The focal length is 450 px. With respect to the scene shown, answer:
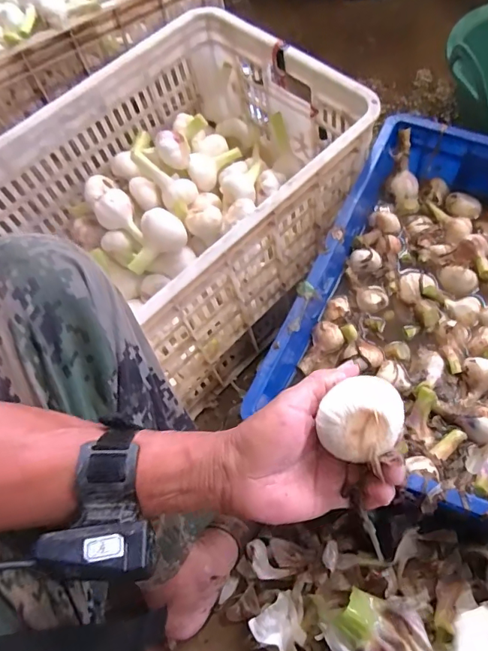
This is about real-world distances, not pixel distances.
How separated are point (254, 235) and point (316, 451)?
32.4 centimetres

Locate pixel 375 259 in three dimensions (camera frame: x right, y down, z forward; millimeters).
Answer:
(194, -87, 637)

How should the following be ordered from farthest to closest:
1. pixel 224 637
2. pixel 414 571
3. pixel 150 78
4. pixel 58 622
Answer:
pixel 150 78 > pixel 224 637 > pixel 414 571 > pixel 58 622

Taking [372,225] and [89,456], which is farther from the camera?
[372,225]

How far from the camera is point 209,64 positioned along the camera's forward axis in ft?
2.68

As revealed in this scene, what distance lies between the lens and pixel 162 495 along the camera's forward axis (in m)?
0.30

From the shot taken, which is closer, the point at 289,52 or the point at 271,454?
the point at 271,454

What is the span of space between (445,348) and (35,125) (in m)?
0.63

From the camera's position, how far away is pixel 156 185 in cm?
74.4

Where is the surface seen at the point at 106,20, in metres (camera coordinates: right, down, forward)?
(-0.205, -0.477, 0.853)

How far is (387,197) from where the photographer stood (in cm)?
69.9

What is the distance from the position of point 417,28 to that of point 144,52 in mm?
825

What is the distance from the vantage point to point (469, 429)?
0.49 metres

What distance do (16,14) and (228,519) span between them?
86.5cm

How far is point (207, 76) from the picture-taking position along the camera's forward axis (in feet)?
2.71

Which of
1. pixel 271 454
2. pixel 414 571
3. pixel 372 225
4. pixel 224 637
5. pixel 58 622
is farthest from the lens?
pixel 372 225

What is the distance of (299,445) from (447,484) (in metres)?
0.21

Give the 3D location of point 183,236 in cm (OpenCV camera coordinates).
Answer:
(-7.7, -11.9, 70.2)

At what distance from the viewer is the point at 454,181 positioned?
692 mm

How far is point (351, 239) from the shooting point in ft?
2.15

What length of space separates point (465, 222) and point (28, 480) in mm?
631

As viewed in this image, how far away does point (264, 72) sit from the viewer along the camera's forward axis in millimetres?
752

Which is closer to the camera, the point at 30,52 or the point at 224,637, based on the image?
the point at 224,637
